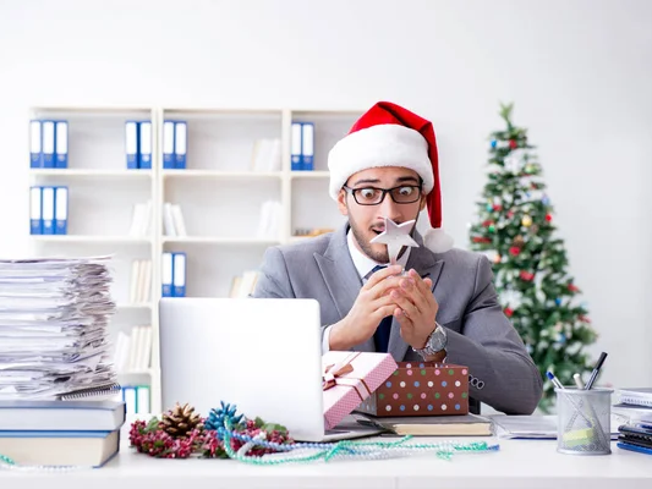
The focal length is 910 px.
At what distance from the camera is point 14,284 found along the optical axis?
141 centimetres

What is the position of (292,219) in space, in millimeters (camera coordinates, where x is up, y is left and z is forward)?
(147, 194, 5357)

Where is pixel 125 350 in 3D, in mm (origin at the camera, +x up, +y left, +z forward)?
(-591, 1121, 5078)

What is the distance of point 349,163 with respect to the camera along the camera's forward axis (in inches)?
93.9

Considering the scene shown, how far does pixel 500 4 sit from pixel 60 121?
2640 mm

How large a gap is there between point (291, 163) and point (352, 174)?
2.76 m

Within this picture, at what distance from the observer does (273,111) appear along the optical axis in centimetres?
517

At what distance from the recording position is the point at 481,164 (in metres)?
5.37

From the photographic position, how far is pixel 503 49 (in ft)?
17.7

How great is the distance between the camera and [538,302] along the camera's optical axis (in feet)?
16.0

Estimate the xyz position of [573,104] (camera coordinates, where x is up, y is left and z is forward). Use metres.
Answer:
(0.83, -1.47, 5.44)

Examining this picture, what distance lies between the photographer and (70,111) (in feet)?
17.3

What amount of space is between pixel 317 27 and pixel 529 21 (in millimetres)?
1255

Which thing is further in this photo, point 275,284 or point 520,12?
point 520,12

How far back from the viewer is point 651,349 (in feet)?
18.0

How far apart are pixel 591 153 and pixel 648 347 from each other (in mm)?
1211

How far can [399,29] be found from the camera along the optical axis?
17.6ft

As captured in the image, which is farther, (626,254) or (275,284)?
(626,254)

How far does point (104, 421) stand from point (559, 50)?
4.72 meters

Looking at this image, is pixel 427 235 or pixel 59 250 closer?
pixel 427 235

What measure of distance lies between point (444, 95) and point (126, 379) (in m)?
2.48
